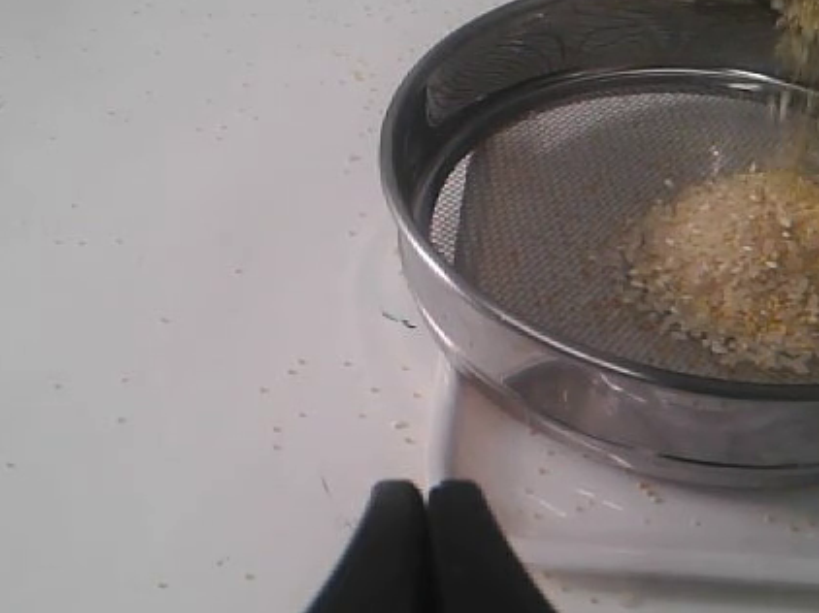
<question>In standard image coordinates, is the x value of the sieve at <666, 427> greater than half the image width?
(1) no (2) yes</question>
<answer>2</answer>
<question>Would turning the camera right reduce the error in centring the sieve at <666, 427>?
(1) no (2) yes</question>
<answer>2</answer>
